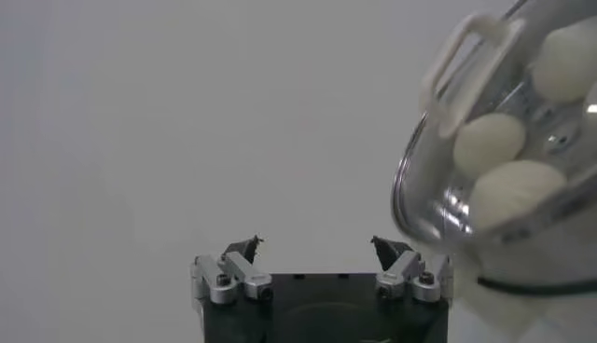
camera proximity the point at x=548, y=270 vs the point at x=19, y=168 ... The point at x=548, y=270
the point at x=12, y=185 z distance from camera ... 471 mm
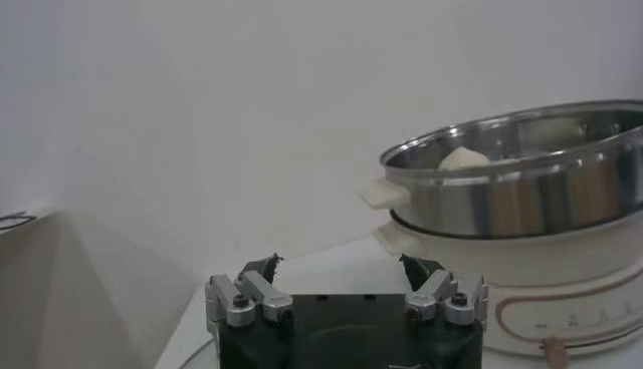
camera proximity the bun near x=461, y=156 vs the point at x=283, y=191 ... The bun near x=461, y=156
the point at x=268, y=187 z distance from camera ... 710 mm
